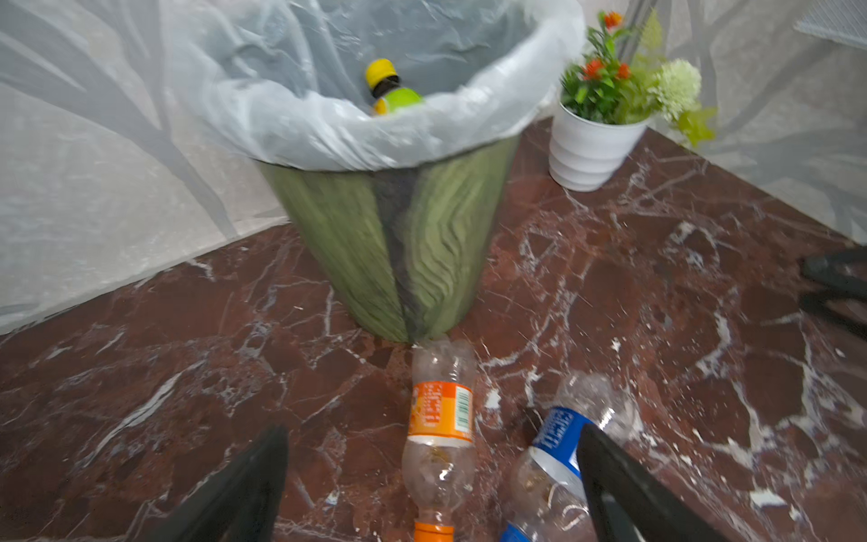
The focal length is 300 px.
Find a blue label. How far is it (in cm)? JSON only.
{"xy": [558, 435], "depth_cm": 25.1}
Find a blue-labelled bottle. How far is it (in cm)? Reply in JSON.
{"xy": [549, 503], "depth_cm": 22.4}
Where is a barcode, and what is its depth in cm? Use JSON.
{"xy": [462, 394], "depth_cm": 27.0}
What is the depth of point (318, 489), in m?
0.28
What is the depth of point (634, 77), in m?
0.39
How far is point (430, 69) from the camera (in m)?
0.30
